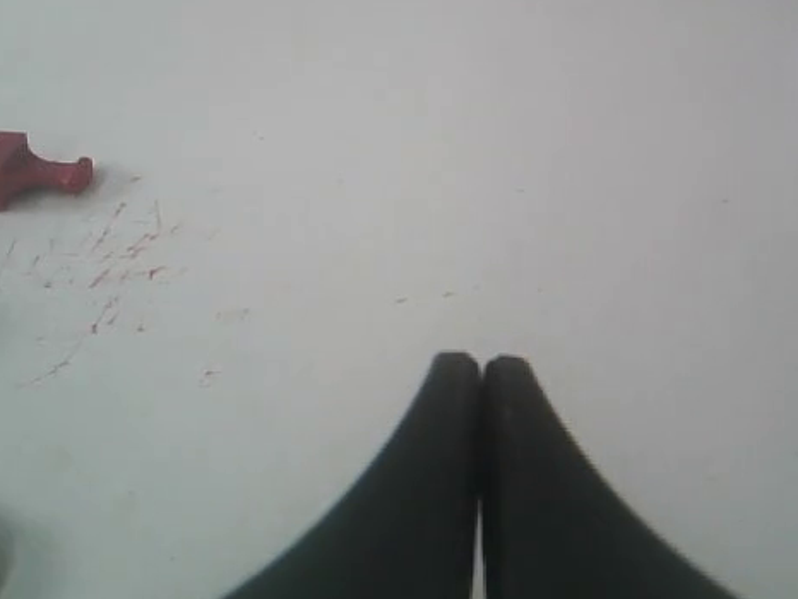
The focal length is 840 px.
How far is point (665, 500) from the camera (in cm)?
28.6
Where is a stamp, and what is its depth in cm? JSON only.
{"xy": [21, 171], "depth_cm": 44.0}
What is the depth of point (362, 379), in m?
0.334
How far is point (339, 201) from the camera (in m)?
0.430
